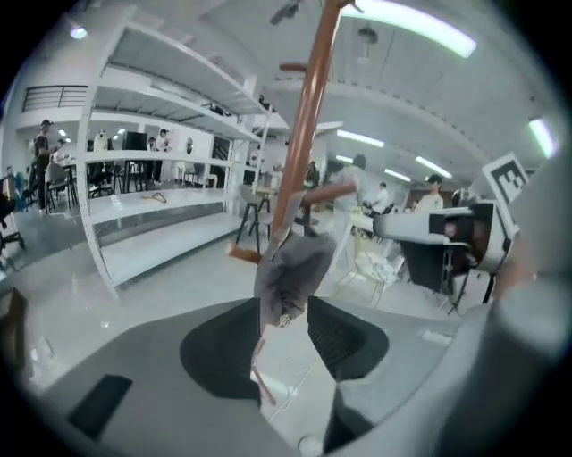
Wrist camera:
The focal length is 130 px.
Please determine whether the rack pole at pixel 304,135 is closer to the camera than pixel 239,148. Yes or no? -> yes
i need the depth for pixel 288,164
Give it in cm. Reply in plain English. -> The estimated depth of pixel 288,164 from the camera is 18.3 cm.
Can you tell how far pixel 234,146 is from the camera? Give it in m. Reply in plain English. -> From the viewpoint of this photo, pixel 234,146 is 1.973 m away.
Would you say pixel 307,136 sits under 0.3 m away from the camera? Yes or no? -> yes
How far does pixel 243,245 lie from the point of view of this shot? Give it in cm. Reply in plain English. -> Relative to the camera, pixel 243,245 sits at a depth of 181.9 cm.
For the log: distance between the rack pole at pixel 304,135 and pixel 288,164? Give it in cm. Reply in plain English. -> The actual distance between the rack pole at pixel 304,135 and pixel 288,164 is close to 4.7 cm.
